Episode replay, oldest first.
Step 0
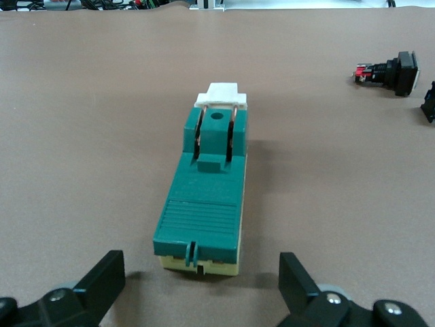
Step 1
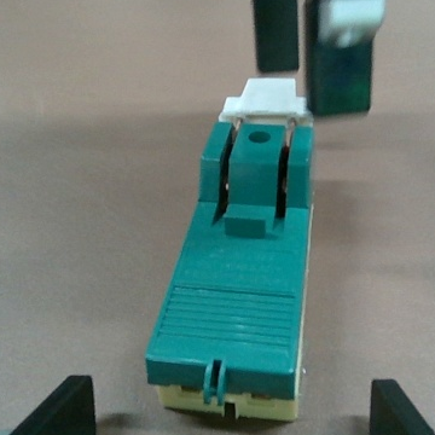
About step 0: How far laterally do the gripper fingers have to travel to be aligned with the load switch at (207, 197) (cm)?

0.3 cm to the right.

